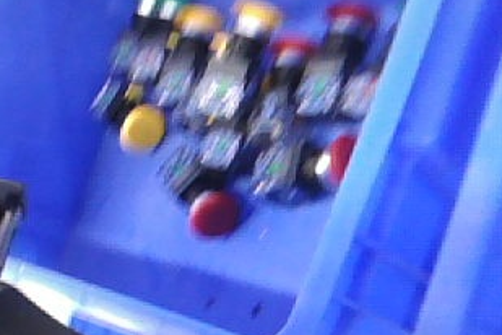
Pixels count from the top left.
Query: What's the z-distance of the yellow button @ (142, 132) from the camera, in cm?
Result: Estimated at 65.8 cm.
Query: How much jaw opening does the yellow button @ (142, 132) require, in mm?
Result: Close to 37 mm.
